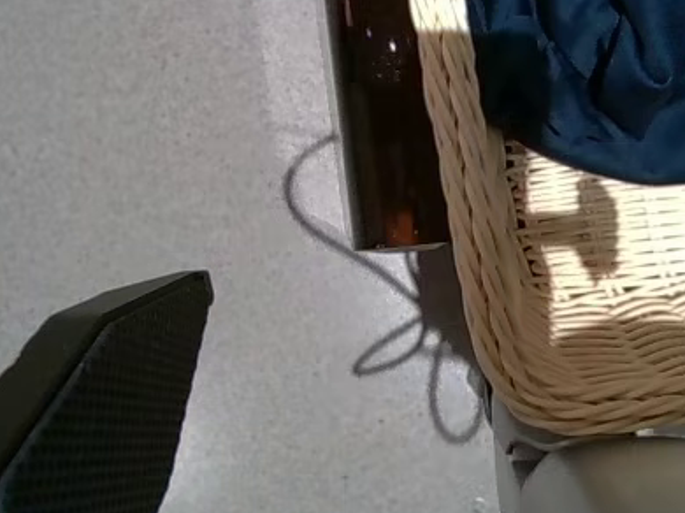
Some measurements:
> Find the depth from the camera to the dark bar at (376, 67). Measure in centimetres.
27.3 cm
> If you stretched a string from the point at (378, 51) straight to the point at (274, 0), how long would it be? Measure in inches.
14.8 in
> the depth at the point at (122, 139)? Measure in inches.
25.4 in
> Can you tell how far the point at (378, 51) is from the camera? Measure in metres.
0.271 m
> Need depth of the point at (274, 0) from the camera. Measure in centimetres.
60.9 cm
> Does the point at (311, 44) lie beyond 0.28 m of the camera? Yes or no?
Yes
